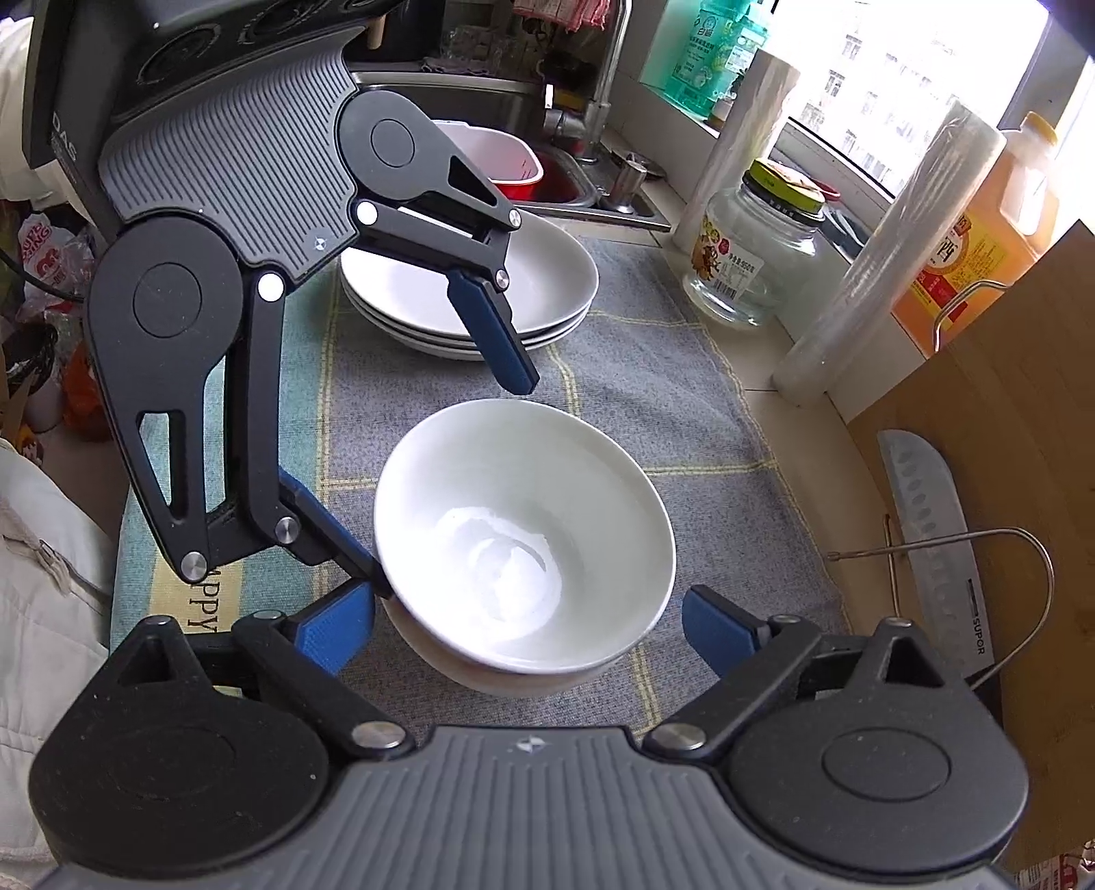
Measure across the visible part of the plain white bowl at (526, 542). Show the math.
Actual size ≈ 9.9 cm
Opposite edges: (384, 469), (664, 609)
Apparent size = √((664 - 384)² + (609 - 469)²) = 313 px
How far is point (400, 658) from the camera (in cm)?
22.4
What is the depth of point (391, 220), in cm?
13.8
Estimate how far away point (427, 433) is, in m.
0.171
